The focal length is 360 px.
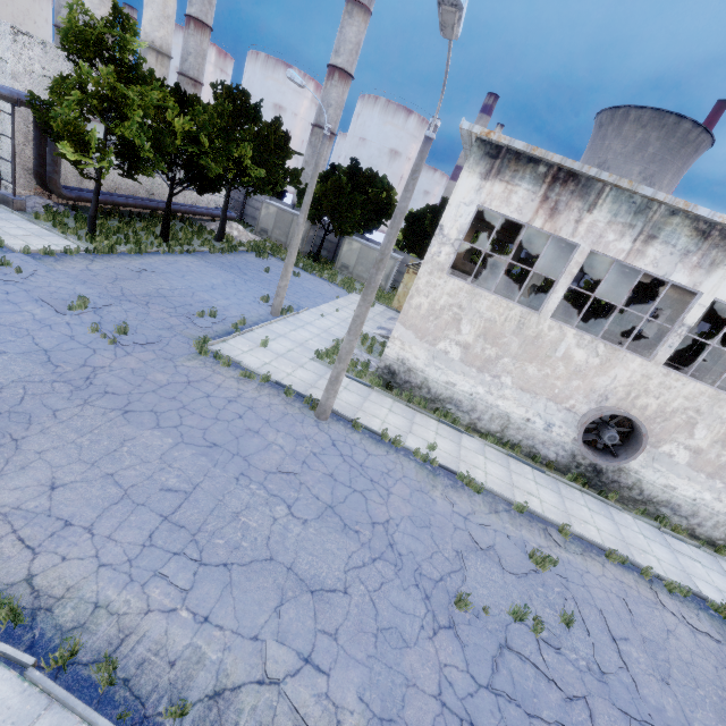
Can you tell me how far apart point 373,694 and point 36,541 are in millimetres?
6000

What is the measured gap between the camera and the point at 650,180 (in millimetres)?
78375

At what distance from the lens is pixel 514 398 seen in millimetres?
14492

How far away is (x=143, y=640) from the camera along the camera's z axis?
534 centimetres

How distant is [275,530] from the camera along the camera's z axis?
7.74 m

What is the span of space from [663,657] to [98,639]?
11.6 m

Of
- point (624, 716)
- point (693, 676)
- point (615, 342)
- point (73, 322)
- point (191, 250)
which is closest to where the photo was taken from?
point (624, 716)

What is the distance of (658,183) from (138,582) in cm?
10812

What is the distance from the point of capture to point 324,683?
5.67 metres

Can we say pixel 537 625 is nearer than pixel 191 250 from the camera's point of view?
Yes

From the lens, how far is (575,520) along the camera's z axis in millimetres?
12234

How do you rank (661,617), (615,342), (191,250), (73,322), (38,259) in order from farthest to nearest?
(615,342), (191,250), (38,259), (73,322), (661,617)

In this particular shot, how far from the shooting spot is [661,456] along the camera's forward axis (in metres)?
13.6

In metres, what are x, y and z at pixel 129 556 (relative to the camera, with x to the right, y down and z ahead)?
(-4.02, 3.34, 6.26)

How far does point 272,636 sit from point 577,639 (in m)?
6.76

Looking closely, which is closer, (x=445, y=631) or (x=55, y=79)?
(x=445, y=631)

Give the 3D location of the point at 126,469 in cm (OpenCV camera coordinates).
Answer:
(-504, 226, 774)

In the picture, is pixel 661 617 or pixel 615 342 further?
pixel 615 342

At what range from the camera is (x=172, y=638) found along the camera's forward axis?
5484mm

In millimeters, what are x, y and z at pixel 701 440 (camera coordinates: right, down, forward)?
(12178, 2795, 13055)

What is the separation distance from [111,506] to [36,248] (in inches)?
580

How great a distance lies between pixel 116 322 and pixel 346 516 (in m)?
10.3

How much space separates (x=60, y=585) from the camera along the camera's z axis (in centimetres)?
555
